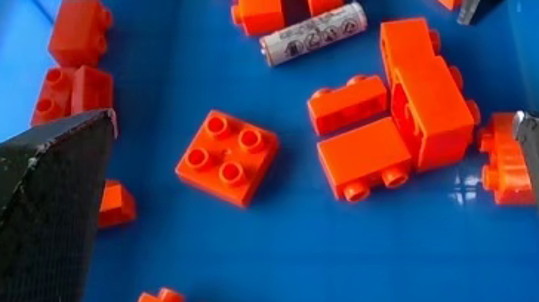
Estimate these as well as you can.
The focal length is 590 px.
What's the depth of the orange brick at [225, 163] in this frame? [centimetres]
21.7 centimetres.
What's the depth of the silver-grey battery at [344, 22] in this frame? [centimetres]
24.5 centimetres.
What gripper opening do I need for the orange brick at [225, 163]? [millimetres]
31 millimetres.
